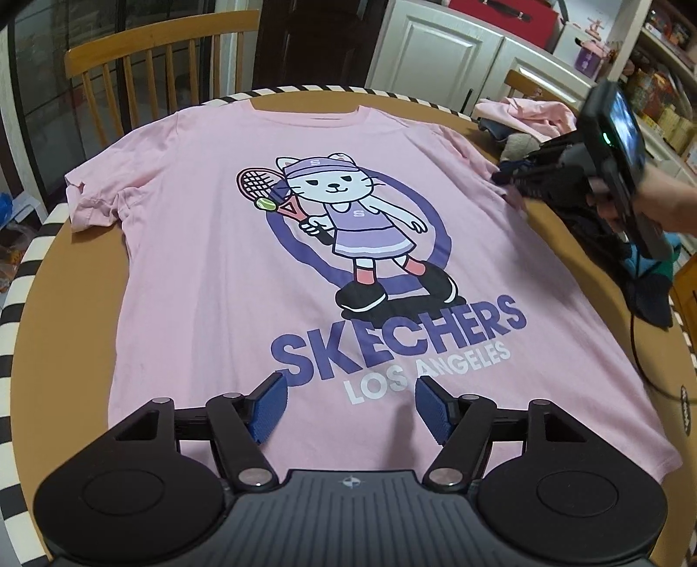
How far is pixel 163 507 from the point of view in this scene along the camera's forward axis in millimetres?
44

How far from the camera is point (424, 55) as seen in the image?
0.967 metres

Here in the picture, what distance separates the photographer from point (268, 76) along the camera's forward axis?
1.728 m

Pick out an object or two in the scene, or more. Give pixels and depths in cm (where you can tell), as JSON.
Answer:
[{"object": "purple headband", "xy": [315, 162], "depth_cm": 29.1}, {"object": "printed cartoon cat", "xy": [344, 205], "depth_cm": 26.0}, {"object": "round brown table", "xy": [65, 297]}, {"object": "pink cotton cat-print T-shirt", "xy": [209, 279], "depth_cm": 18.3}]

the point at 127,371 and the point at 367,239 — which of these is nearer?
the point at 127,371

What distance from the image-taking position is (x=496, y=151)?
0.443 meters

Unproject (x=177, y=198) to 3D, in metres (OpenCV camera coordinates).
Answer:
(-0.136, -0.078, 0.218)

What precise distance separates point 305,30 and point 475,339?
2.037 m

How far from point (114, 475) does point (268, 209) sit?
0.217m

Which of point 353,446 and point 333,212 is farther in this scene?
point 333,212

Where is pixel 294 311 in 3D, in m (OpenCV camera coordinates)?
(-0.034, 0.007, 0.188)

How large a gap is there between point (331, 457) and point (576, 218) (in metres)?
0.406

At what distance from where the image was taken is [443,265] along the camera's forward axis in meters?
0.243

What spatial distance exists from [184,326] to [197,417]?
0.299 ft

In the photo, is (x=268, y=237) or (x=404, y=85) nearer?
(x=268, y=237)

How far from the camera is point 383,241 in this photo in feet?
0.800

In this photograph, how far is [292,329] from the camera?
18.0 cm

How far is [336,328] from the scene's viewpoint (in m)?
0.189
